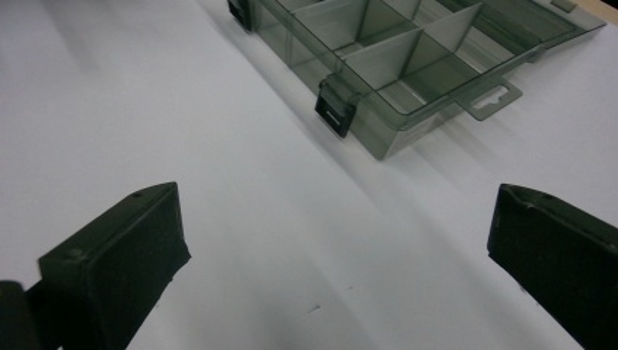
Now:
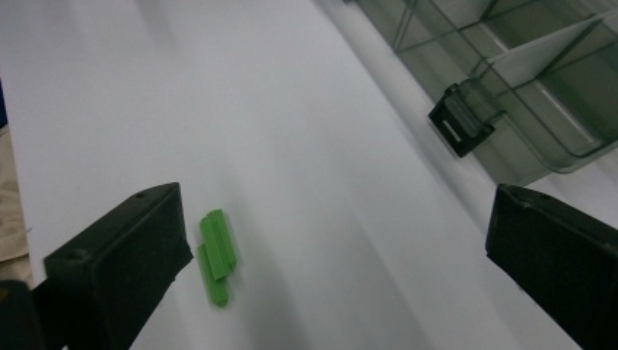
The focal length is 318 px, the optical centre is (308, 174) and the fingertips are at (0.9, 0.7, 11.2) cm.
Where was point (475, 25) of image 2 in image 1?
[353, 44]
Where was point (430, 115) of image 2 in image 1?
[316, 109]
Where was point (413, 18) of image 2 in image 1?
[293, 37]
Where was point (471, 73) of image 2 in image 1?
[334, 69]
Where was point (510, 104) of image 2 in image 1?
[361, 87]
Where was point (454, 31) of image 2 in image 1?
[318, 42]
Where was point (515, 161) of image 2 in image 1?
[381, 133]
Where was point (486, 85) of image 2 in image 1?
[343, 76]
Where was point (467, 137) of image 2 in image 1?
[341, 119]
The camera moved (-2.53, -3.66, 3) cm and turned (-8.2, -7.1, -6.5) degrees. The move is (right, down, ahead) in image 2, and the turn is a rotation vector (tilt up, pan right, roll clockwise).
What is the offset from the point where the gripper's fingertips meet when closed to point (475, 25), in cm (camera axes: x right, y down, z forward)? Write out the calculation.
In image 1: (353, 44)
Lens distortion: small
With the camera's turn undone = (353, 44) rotated by (8.2, 7.1, 6.5) degrees = (418, -9)
Disparity in x = 418 − 475 = -57 px
Pixels from centre = 418 − 308 = 110 px
Depth = (focal length × move right − pixels from centre × move ahead) ÷ disparity = (318 × (-2.53) − 110 × 3) ÷ (-57) = (-804.54 − 330) ÷ (-57) = -1134.54 ÷ (-57) = 19.9 cm
Right of the camera ≈ 10.6 cm
Down from the camera ≈ -9.5 cm
From the fingertips = (right, down, depth) − fingertips = (10.6, -9.5, 19.9) − (0.9, 0.7, 11.2) = (9.7, -10.2, 8.7) cm
Would the fingertips close on that exact spot? no
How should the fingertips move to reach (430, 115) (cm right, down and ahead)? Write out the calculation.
In image 1: (316, 109)
Lens distortion: small
With the camera's turn undone = (316, 109) rotated by (8.2, 7.1, 6.5) degrees = (367, 62)
Disparity in x = 367 − 430 = -63 px
Pixels from centre = 367 − 308 = 59 px
Depth = (focal length × move right − pixels from centre × move ahead) ÷ disparity = (318 × (-2.53) − 59 × 3) ÷ (-63) = (-804.54 − 177) ÷ (-63) = -981.54 ÷ (-63) = 15.6 cm
Right of the camera = (x − centre x) × depth ÷ focal length = (430 − 308) × 15.6 ÷ 318 = 6.0 cm
Down from the camera = (y − centre y) × depth ÷ focal length = (115 − 174) × 15.6 ÷ 318 = -2.9 cm
From the fingertips = (right, down, depth) − fingertips = (6.0, -2.9, 15.6) − (0.9, 0.7, 11.2) = (5.1, -3.6, 4.4) cm
Would the fingertips close on that exact spot? no
